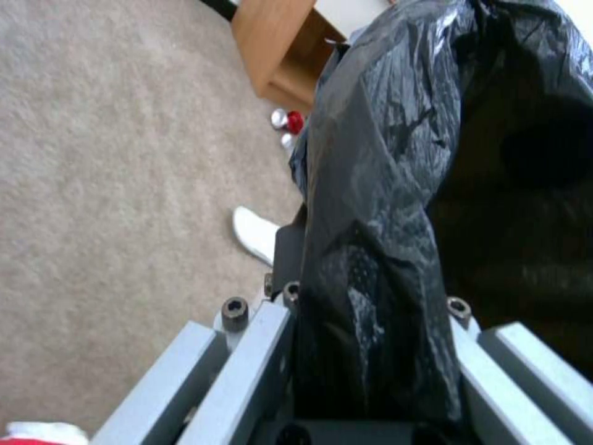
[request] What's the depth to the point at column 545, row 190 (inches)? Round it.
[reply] Its depth is about 7 inches.
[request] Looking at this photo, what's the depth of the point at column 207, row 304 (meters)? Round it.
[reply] Looks like 0.53 meters.
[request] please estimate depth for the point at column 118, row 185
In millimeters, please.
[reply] Maybe 512 millimeters.
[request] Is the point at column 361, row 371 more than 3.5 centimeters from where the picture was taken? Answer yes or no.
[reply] Yes.
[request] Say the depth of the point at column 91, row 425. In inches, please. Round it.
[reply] It's roughly 14 inches from the lens.
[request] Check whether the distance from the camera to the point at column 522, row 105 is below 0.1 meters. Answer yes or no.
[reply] No.
